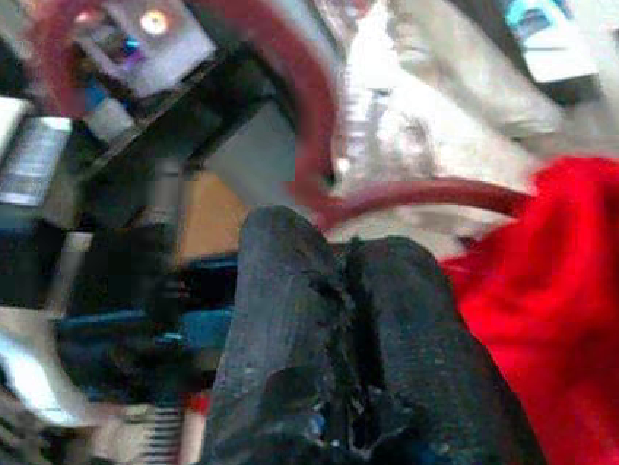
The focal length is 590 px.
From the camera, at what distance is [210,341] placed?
6.68 inches

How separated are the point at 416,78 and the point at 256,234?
514mm

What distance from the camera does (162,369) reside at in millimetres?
178

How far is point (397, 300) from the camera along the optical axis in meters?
0.072

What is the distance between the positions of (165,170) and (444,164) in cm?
43.0

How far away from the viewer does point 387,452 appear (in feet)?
0.193

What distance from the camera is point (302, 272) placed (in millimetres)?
73

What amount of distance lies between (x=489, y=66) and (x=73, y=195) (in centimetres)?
65.9

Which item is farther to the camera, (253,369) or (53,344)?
(53,344)

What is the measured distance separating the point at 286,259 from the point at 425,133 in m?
0.523

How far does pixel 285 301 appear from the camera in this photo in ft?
0.223

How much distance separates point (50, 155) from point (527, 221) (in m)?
0.110

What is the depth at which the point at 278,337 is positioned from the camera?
0.064 m

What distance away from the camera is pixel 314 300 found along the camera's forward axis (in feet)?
0.226

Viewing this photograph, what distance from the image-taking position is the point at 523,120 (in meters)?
0.696

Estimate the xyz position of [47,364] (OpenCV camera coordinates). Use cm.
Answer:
(-7.7, 3.9, 17.0)

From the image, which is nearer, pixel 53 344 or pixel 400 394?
pixel 400 394

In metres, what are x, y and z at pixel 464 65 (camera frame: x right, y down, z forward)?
(0.180, -0.195, 0.673)

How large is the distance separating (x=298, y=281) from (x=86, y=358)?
0.396 ft

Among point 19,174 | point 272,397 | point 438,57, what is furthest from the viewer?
point 438,57

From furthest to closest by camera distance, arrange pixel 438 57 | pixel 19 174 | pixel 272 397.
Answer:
pixel 438 57, pixel 19 174, pixel 272 397

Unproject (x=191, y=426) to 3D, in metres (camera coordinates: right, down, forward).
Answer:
(-0.037, 0.061, 0.185)
